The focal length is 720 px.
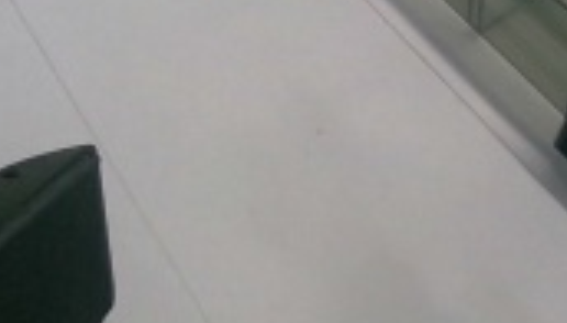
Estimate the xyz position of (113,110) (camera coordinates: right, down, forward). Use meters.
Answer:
(-0.049, -0.015, 0.220)

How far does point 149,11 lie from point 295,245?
0.314ft

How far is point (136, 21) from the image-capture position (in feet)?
0.773

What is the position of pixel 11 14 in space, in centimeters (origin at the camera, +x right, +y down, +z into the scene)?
(-8.7, -4.8, 24.4)

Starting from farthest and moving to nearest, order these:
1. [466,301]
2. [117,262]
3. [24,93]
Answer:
[24,93] > [117,262] > [466,301]

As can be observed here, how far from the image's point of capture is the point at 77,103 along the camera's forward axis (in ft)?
0.732

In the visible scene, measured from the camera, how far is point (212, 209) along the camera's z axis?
200mm

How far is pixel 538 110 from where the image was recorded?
0.197m

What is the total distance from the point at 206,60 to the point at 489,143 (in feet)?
0.294

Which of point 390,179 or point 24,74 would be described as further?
point 24,74

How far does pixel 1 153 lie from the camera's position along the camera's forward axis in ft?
0.718

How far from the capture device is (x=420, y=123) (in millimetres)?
202

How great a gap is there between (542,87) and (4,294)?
0.159 metres

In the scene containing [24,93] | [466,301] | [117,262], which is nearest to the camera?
[466,301]

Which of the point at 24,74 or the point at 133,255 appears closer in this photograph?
the point at 133,255

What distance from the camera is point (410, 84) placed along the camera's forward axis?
209 mm

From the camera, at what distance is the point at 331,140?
0.204m

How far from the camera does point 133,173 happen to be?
0.209m

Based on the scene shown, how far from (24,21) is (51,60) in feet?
0.067

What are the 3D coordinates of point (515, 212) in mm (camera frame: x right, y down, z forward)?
(62, 14, 185)

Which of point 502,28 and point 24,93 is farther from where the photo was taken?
point 24,93
